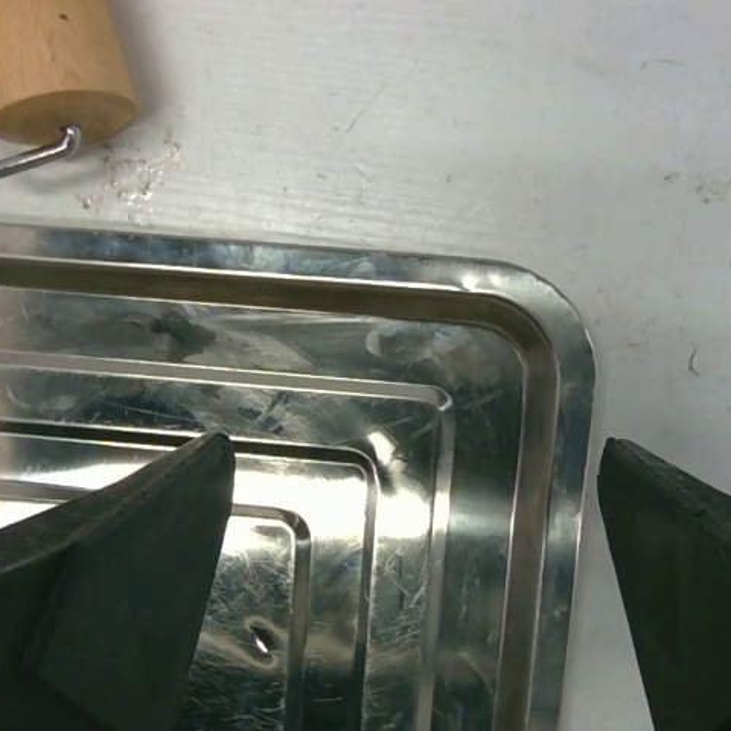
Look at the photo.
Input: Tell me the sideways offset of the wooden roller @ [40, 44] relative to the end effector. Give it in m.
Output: left: 0.098 m
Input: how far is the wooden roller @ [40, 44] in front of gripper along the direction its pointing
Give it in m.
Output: 0.092 m
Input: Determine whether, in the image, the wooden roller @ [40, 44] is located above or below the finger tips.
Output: above
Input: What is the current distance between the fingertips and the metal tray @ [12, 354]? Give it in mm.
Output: 150 mm
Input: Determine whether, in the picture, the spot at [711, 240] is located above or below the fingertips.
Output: above
